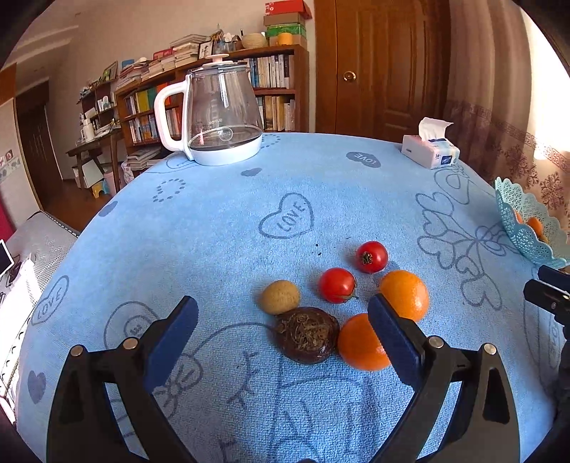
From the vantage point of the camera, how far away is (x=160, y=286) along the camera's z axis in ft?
0.562

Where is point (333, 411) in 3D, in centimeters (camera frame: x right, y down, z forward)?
(3.1, 10.7, 9.8)

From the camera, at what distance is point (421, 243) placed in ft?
0.685

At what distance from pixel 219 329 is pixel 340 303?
94 millimetres

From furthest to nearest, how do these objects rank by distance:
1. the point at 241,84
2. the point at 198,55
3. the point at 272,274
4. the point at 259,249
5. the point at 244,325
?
the point at 198,55 → the point at 241,84 → the point at 259,249 → the point at 272,274 → the point at 244,325

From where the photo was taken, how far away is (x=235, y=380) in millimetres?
116

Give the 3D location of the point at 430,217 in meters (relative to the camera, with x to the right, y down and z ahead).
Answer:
(0.196, -0.024, 0.242)

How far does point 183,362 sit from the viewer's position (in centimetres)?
12.2

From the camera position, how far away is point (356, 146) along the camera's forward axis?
0.438 m

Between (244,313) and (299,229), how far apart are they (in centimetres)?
10.8

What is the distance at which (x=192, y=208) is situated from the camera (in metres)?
0.259

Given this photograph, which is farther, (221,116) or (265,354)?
(221,116)

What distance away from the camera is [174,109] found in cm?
127.9

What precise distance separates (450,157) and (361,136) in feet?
3.221

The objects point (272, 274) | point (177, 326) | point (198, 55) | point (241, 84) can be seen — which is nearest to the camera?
point (177, 326)

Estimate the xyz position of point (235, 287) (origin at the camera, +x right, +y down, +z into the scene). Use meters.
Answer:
(-0.039, 0.044, 0.175)

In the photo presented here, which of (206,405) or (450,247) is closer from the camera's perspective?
(206,405)

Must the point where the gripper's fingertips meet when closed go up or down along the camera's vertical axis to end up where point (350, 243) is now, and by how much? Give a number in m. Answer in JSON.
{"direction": "up", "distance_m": 0.026}

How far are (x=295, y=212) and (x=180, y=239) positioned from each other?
0.437 ft

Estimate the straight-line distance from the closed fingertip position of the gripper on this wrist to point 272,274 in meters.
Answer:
0.055

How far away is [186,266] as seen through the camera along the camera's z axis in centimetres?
19.0

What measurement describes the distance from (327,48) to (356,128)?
553mm

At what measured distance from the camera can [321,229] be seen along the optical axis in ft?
0.751

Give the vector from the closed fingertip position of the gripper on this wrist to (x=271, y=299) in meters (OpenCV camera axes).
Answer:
(-0.008, 0.010, 0.016)

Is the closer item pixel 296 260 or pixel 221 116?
pixel 296 260

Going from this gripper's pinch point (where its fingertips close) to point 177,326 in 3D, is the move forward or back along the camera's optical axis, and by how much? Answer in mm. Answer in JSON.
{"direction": "back", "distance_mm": 47}

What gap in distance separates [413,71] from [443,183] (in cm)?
113.4
